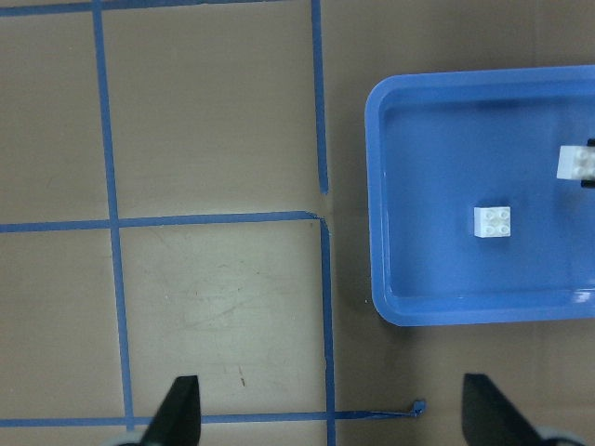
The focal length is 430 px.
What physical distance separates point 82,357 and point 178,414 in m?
0.47

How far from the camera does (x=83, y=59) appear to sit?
47.9 centimetres

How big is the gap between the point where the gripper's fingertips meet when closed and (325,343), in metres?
0.35

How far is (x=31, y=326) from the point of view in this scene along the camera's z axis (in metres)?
0.51

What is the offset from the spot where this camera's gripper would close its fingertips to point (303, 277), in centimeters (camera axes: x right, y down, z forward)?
(-0.8, 0.3, 33.7)

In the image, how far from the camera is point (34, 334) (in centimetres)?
51.1

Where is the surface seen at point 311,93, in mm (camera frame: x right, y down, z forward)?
(13, -146, 477)

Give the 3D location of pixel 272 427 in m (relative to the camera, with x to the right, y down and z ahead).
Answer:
(-0.032, 0.243, 0.516)

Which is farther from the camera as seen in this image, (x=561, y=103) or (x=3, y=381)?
(x=3, y=381)

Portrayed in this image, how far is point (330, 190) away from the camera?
1.598 ft

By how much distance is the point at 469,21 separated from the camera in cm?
46.6

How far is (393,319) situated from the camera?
1.532 ft

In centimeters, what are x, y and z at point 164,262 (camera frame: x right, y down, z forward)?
(-15.7, 4.4, 49.9)

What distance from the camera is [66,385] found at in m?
0.52

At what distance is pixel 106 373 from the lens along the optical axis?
514 millimetres

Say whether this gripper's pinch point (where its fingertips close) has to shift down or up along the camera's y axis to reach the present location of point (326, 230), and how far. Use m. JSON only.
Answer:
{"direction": "up", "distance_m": 0.051}

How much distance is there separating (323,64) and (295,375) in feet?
1.17

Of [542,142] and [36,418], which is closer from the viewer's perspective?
[542,142]

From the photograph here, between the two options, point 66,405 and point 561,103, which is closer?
point 561,103

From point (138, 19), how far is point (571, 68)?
0.46 m

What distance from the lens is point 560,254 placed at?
48.7 centimetres

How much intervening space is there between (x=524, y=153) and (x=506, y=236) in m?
0.10

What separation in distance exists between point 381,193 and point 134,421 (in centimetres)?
39.8

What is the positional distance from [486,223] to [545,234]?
79 millimetres

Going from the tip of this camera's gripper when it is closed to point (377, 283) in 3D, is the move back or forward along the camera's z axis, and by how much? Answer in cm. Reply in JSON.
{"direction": "forward", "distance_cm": 30.3}
